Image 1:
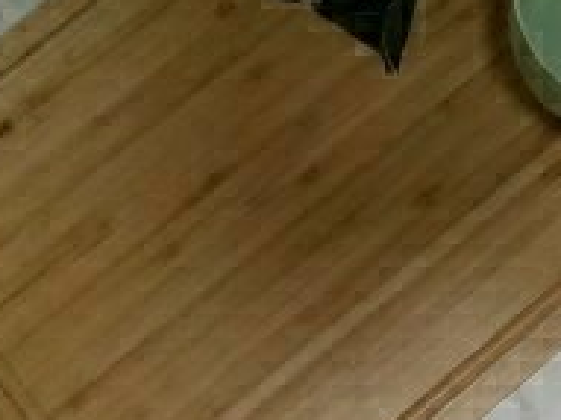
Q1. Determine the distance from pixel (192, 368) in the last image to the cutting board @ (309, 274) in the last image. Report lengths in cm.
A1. 6.9 centimetres

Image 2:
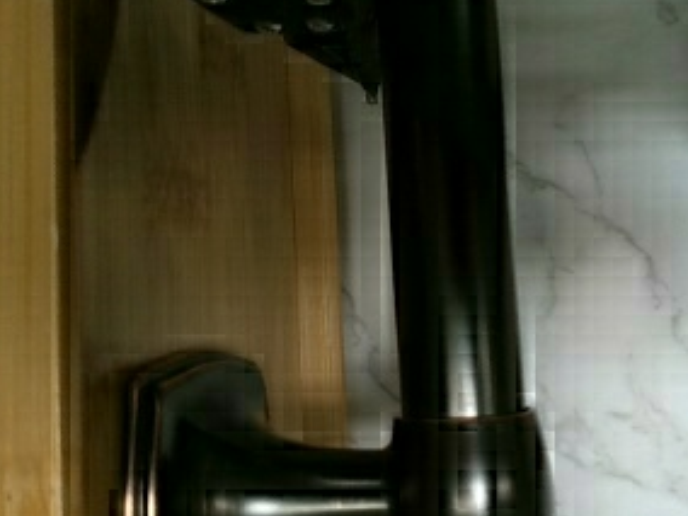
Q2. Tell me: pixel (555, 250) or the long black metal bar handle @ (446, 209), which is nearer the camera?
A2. The long black metal bar handle @ (446, 209)

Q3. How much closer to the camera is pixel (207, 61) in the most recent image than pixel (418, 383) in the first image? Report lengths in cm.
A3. 25.8 centimetres

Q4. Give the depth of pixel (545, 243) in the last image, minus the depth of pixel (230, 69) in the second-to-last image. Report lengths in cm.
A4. -24.5 centimetres

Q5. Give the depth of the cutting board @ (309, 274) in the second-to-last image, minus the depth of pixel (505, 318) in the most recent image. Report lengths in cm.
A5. 30.3 centimetres

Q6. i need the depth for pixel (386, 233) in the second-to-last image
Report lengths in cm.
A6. 42.4 centimetres

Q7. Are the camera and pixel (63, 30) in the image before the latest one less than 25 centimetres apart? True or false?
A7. False

